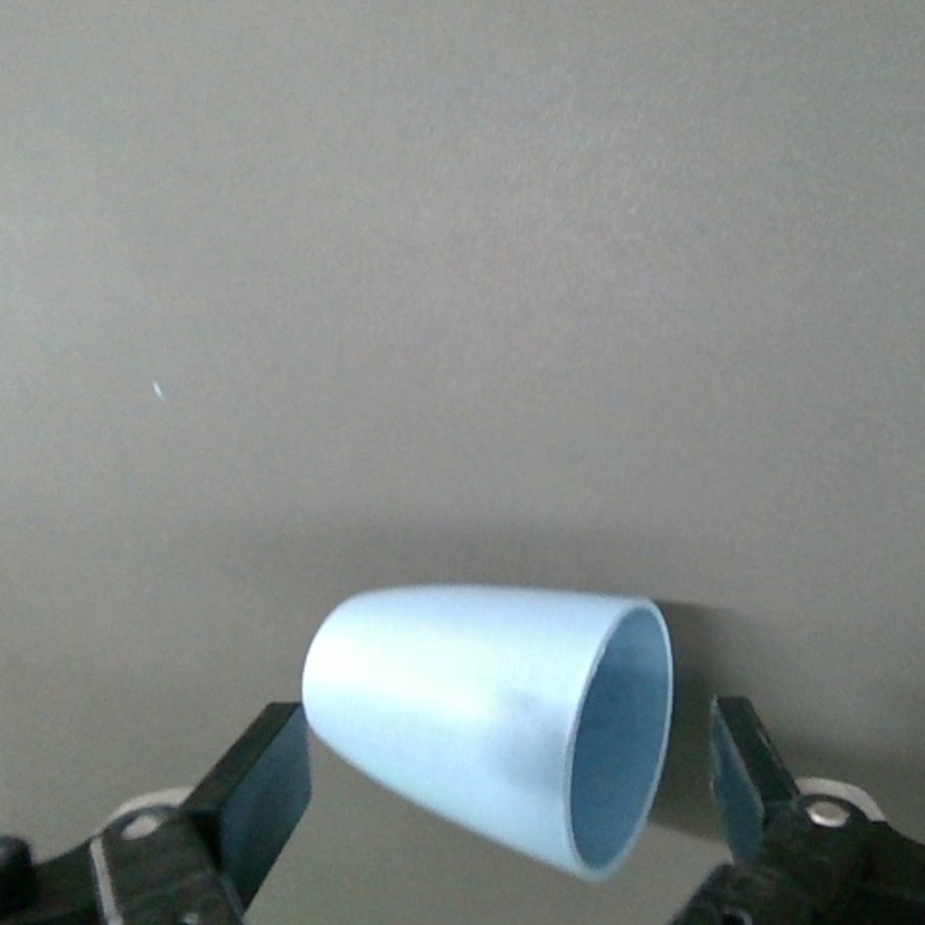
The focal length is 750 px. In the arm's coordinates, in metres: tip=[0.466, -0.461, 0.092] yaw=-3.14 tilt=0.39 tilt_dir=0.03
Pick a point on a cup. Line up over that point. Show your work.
Cup: pixel (511, 708)
Going straight down, the gripper lands at: (562, 702)
Offset right in the image ≈ -0.015 m
Offset up in the image ≈ -0.004 m
Image right, in the arm's axes = (cos(yaw), sin(yaw)) = (cos(-3.14), sin(-3.14)) = (-1.000, -0.002)
Image up, in the arm's axes = (-sin(yaw), cos(yaw)) = (0.002, -1.000)
Move = offset right × image right + offset up × image up = -0.015 × (-1.000, -0.002) + (-0.004) × (0.002, -1.000) = (0.015, 0.004) m
New position = tip + move = (0.466, -0.461) + (0.015, 0.004) = (0.481, -0.457) m
Distance to move = √(0.015² + 0.004²) = 0.016 m
Already lined up (within 0.02 m)? 0.016 < 0.02, so yes
